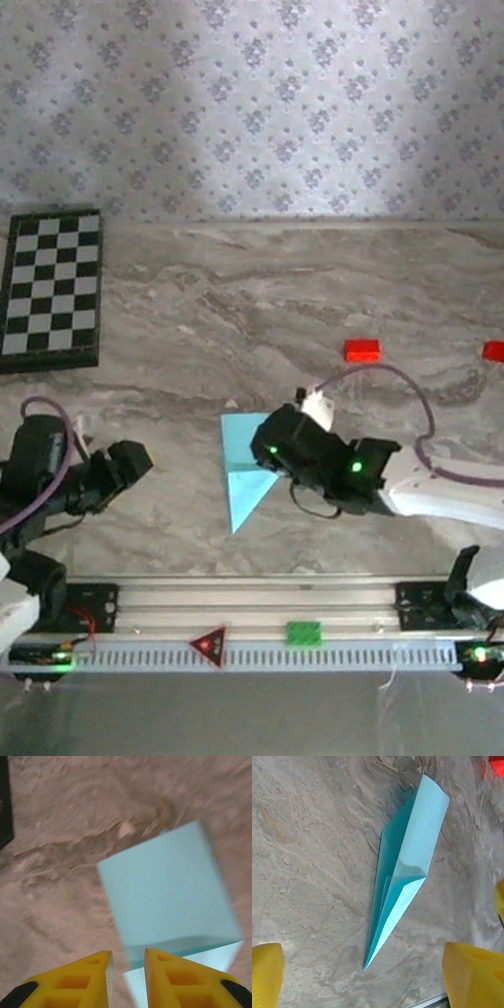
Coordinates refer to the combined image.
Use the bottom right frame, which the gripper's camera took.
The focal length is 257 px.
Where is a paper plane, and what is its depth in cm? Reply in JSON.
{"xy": [404, 867], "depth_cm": 25.5}
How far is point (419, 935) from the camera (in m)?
0.33
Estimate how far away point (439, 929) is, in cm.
36.3
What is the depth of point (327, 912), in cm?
21.3
